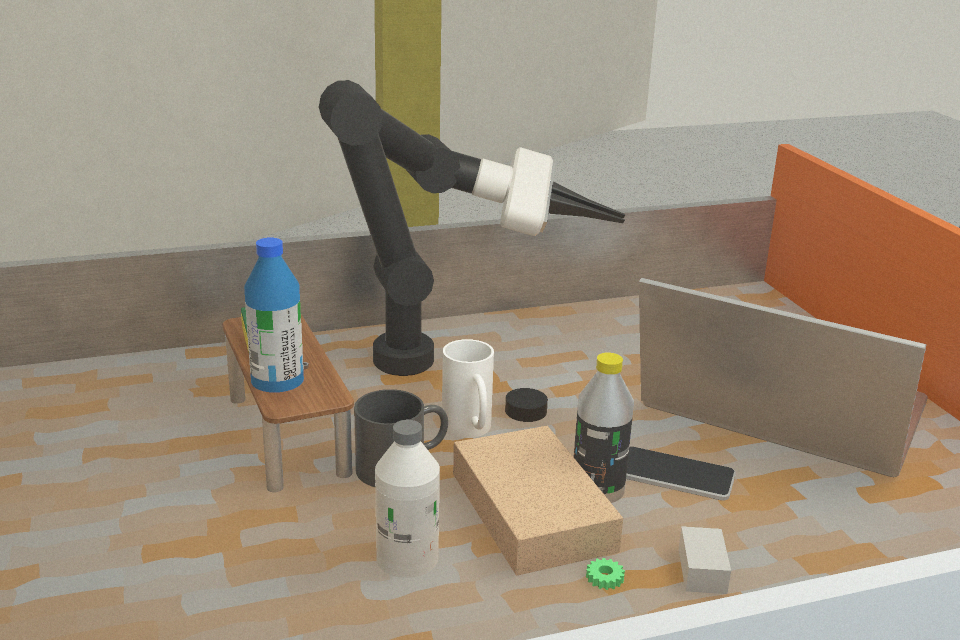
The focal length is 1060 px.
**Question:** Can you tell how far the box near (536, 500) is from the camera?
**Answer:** 1.2 metres

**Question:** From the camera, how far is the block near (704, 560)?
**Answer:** 1.1 metres

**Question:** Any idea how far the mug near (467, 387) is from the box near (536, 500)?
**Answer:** 0.2 metres

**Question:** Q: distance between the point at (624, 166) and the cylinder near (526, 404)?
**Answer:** 4.3 metres

